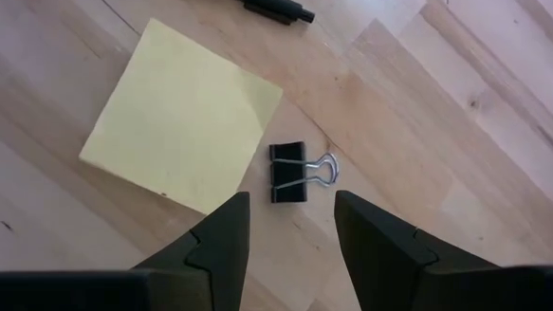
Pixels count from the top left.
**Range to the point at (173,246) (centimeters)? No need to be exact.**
Its depth is about 7 cm.

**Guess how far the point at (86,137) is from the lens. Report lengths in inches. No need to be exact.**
Its depth is about 6 in.

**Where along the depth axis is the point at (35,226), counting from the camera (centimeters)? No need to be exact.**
The point at (35,226) sits about 14 cm away.

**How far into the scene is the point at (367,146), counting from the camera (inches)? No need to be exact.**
It's 8 in away.

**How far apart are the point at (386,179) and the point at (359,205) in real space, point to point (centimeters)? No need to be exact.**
Looks like 11 cm.

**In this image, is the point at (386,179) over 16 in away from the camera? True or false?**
False.

